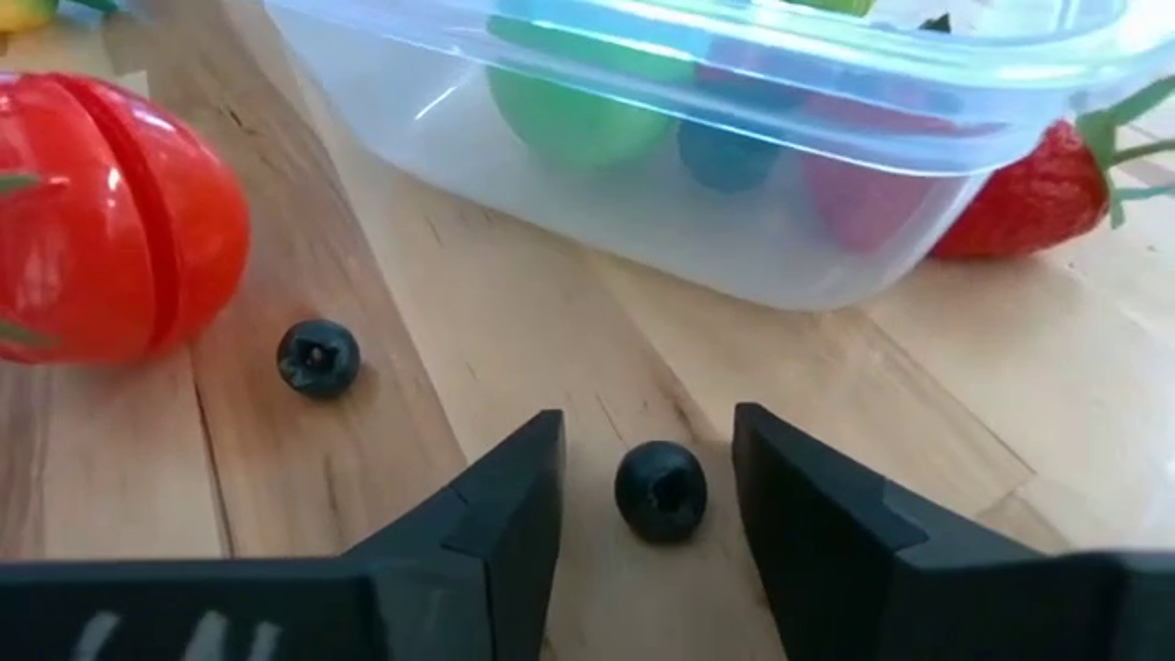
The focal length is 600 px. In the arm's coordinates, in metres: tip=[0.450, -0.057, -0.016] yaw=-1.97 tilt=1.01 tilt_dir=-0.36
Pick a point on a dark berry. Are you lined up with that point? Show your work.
Dark berry: at (658, 485)
Spot straight below the gripper: (654, 436)
Gap right in the picture ≈ 0.000 m
Gap up in the picture ≈ -0.012 m
Picture right, in the arm's axes = (cos(yaw), sin(yaw)) = (cos(-1.97), sin(-1.97)) = (-0.389, -0.921)
Picture up, in the arm's axes = (-sin(yaw), cos(yaw)) = (0.921, -0.389)
Move = gap right × picture right + gap up × picture up = 0.000 × (-0.389, -0.921) + (-0.012) × (0.921, -0.389) = (-0.011, 0.005) m
Goal = tip + move = (0.450, -0.057) + (-0.011, 0.005) = (0.439, -0.052) m
Distance to move = √((-0.011)² + 0.005²) = 0.012 m
Lined up (within 0.02 m)? 0.012 < 0.02, so yes
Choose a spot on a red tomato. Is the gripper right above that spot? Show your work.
Red tomato: at (123, 235)
Spot straight below the gripper: (654, 436)
Gap right in the picture ≈ -0.090 m
Gap up in the picture ≈ 0.022 m
Picture right, in the arm's axes = (cos(yaw), sin(yaw)) = (cos(-1.97), sin(-1.97)) = (-0.389, -0.921)
Picture up, in the arm's axes = (-sin(yaw), cos(yaw)) = (0.921, -0.389)
Move = gap right × picture right + gap up × picture up = -0.090 × (-0.389, -0.921) + 0.022 × (0.921, -0.389) = (0.055, 0.074) m
Goal = tip + move = (0.450, -0.057) + (0.055, 0.074) = (0.505, 0.017) m
Distance to move = √(0.055² + 0.074²) = 0.092 m
Lined up (within 0.02 m)? 0.092 ≥ 0.02, so no
